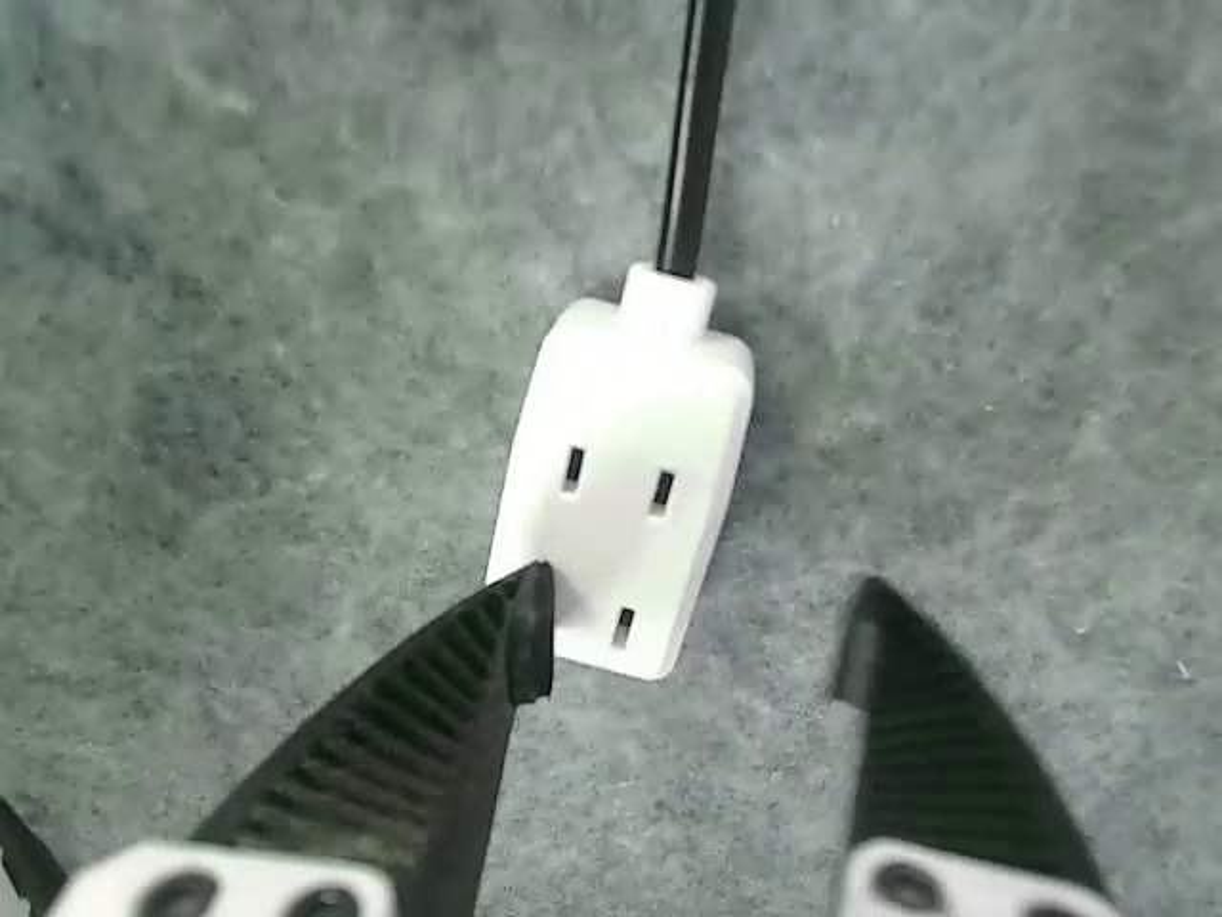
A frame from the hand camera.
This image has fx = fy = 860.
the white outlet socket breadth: 3.2cm
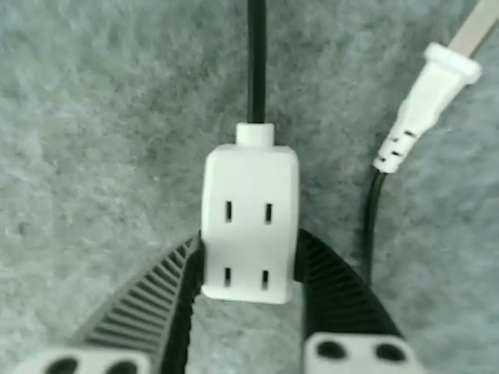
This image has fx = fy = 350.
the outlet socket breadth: 3.0cm
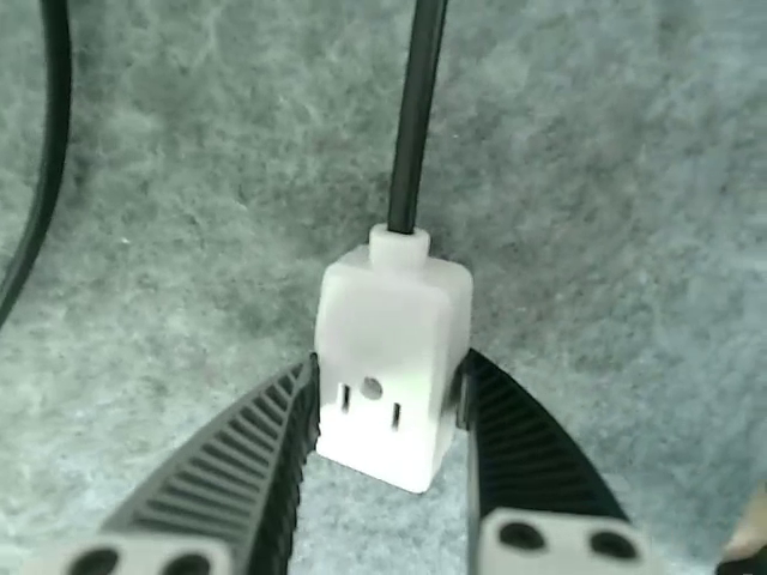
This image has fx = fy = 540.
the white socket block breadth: 3.0cm
